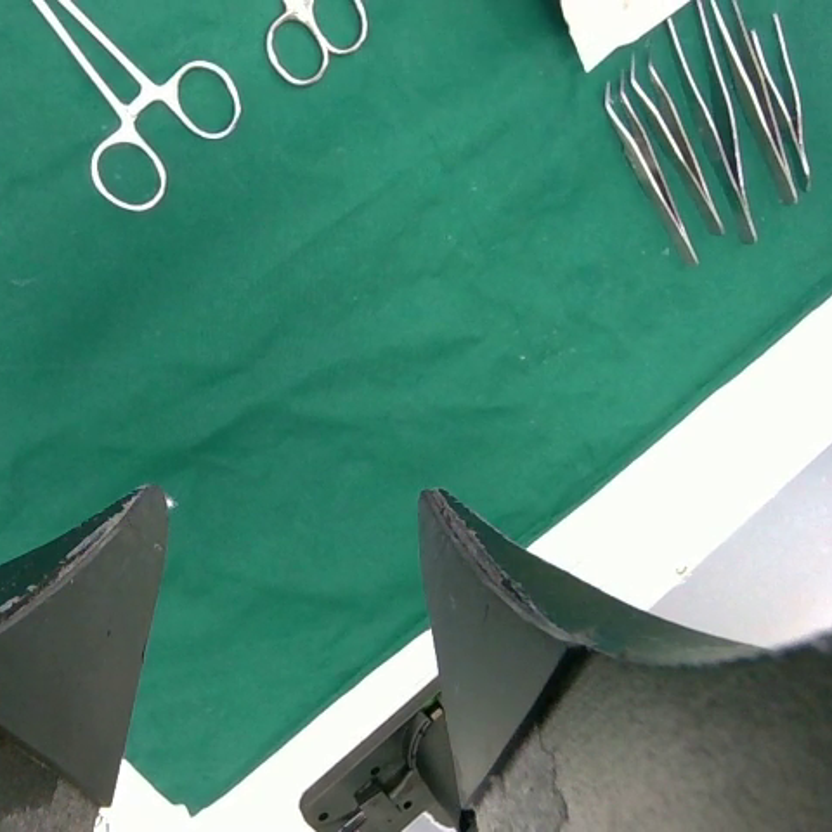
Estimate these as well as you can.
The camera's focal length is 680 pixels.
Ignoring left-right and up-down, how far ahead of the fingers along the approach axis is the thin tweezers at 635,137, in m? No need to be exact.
0.26 m

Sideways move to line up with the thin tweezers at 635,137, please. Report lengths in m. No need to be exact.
0.17 m to the right

